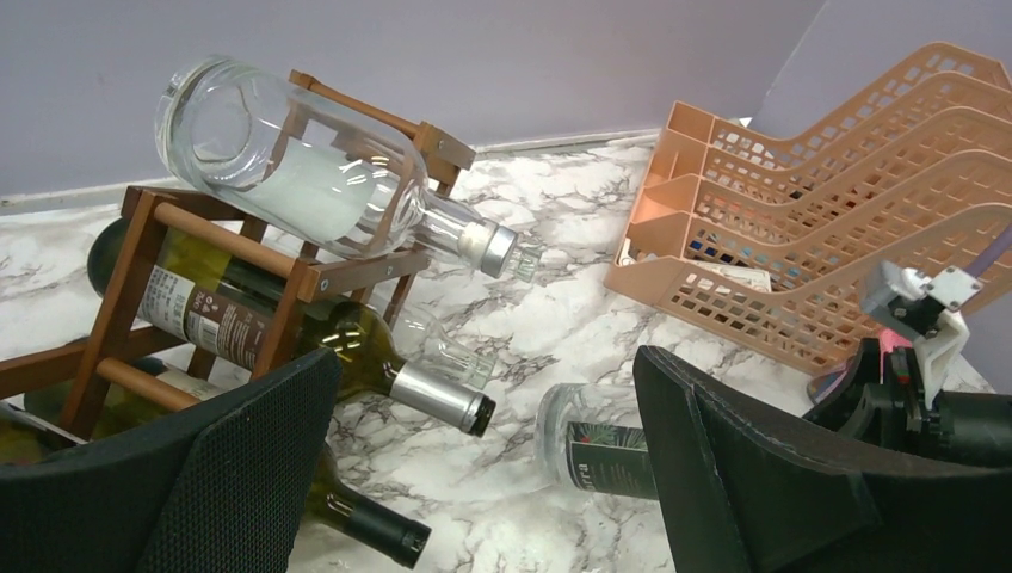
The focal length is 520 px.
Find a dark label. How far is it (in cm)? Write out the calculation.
Pixel: (605, 448)
Edges: (609, 494), (613, 426)
Apparent size = √((613 − 609)² + (494 − 426)²) = 68 px
Actual size ≈ 5.3 cm
Distance from the camera = focal length × actual size ÷ apparent size = 520 × 5.3 ÷ 68 = 40.5 cm
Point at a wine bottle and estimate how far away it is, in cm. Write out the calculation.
Pixel: (332, 182)
Edges: (320, 245), (377, 121)
Apparent size = √((377 − 320)² + (245 − 121)²) = 136 px
Actual size ≈ 9.1 cm
Distance from the camera = focal length × actual size ÷ apparent size = 520 × 9.1 ÷ 136 = 34.8 cm
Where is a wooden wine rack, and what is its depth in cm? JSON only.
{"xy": [90, 361], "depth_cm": 30.9}
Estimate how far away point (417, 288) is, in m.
0.587
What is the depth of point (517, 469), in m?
0.487
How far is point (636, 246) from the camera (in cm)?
67.0
